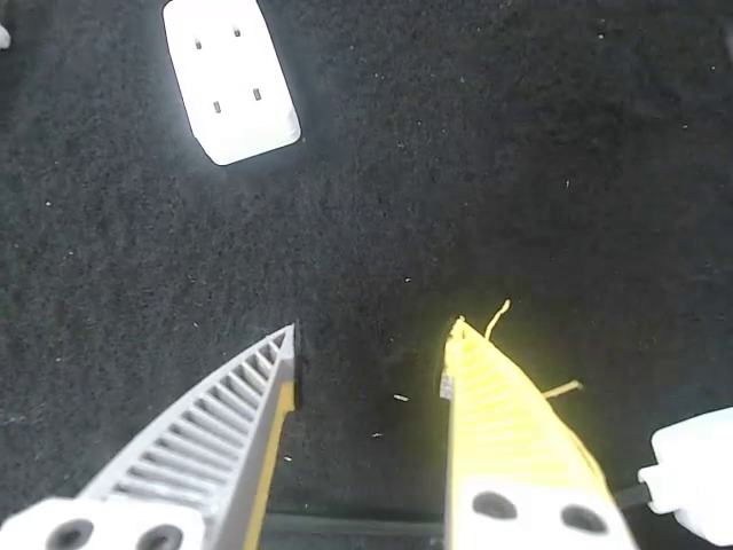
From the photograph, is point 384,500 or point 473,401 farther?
point 384,500

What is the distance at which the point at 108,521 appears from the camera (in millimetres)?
71

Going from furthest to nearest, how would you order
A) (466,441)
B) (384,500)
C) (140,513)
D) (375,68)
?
1. (375,68)
2. (384,500)
3. (466,441)
4. (140,513)

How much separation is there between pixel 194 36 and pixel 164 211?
2.08 inches

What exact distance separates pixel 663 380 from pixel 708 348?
17 mm

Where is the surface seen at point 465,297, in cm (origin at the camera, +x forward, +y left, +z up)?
(16.0, -3.5, -0.9)

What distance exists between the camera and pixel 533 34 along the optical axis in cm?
18.0

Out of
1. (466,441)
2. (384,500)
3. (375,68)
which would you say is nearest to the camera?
(466,441)

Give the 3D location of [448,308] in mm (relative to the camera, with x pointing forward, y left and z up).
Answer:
(158, -29, -13)

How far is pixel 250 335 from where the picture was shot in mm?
155

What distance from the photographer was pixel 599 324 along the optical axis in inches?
6.29

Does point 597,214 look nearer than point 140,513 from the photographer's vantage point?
No

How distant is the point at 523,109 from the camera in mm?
175

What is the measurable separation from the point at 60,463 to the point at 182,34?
12.9 cm

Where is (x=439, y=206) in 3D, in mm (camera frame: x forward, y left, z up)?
(167, -28, 19)

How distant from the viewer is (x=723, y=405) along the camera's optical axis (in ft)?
0.50

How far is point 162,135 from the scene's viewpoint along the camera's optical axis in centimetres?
17.0

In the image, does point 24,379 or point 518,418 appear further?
point 24,379

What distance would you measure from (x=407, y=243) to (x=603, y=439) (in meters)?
0.08

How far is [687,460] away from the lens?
13.9 cm

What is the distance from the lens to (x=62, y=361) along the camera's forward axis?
0.15 meters

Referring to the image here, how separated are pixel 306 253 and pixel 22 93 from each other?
0.363 ft

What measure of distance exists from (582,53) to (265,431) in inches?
6.38
